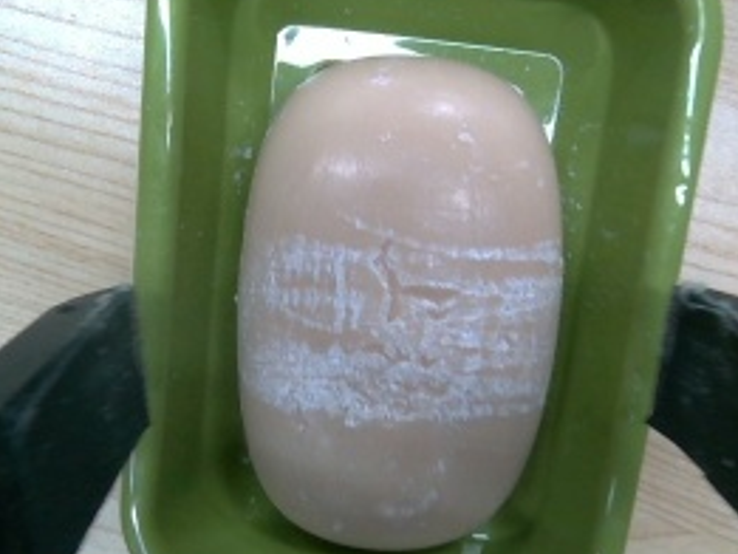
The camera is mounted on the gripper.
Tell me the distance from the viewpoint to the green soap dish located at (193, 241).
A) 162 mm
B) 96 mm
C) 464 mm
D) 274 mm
B

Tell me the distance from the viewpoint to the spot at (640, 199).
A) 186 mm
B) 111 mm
B

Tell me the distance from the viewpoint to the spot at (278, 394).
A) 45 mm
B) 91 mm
B

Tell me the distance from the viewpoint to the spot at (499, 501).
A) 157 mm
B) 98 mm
B

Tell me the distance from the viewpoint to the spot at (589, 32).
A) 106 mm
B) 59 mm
A

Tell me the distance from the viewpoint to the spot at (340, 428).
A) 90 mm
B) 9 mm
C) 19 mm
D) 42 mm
A

